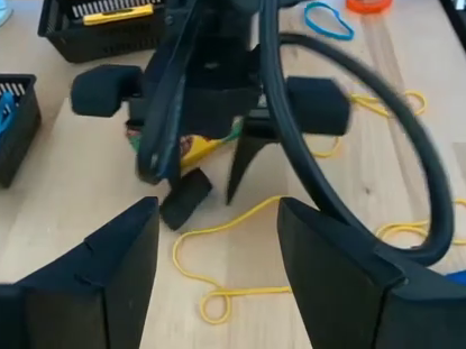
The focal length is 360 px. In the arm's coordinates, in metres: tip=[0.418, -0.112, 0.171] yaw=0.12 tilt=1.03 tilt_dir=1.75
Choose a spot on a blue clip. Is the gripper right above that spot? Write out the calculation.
Blue clip: at (341, 36)
Where the gripper would land: (223, 341)
Error right in the picture ≈ 0.155 m
Error up in the picture ≈ 0.305 m
Picture right, in the arm's axes = (cos(yaw), sin(yaw)) = (cos(0.12), sin(0.12)) = (0.993, 0.120)
Picture up, in the arm's axes = (-sin(yaw), cos(yaw)) = (-0.120, 0.993)
Move = error right × picture right + error up × picture up = 0.155 × (0.993, 0.120) + 0.305 × (-0.120, 0.993) = (0.117, 0.321) m
Target = tip + move = (0.418, -0.112) + (0.117, 0.321) = (0.535, 0.209) m
Length of the move = √(0.117² + 0.321²) = 0.342 m
Lined up (within 0.02 m)? 0.342 ≥ 0.02, so no
